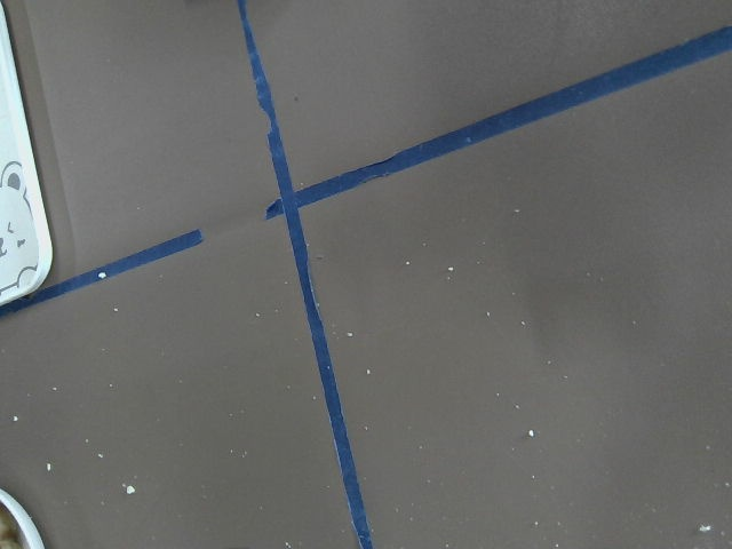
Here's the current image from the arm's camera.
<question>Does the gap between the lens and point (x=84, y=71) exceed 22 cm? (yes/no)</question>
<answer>Yes</answer>
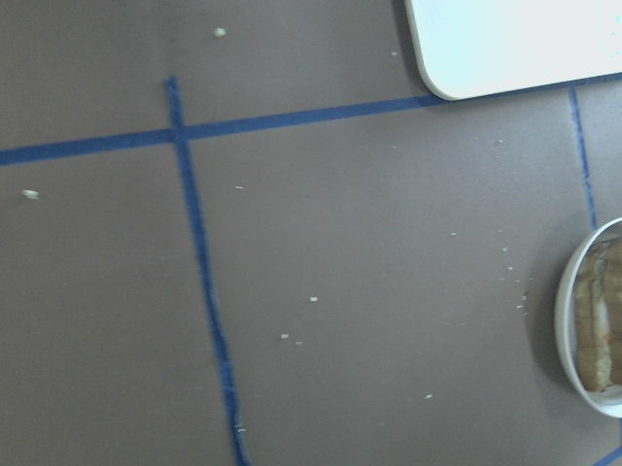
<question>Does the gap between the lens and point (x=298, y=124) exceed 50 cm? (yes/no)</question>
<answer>No</answer>
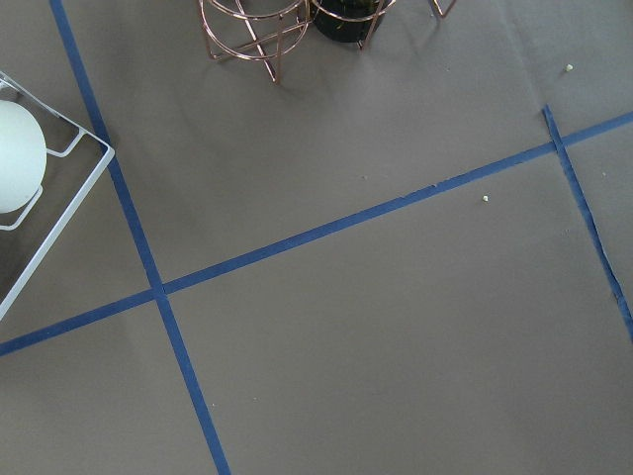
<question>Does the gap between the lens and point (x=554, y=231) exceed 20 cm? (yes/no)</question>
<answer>Yes</answer>
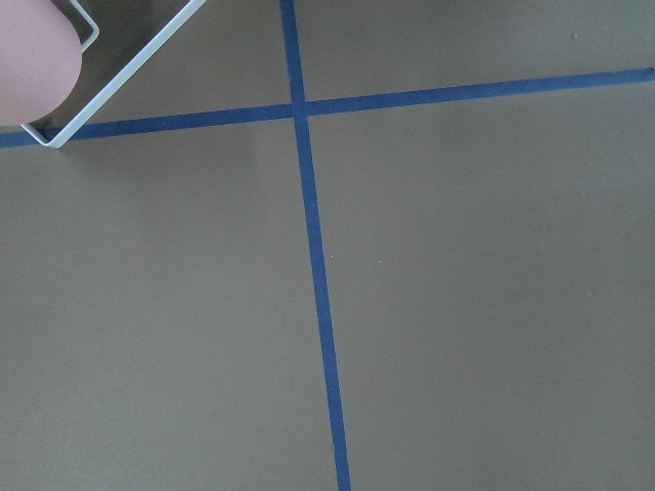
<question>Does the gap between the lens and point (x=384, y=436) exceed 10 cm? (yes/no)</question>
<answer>Yes</answer>
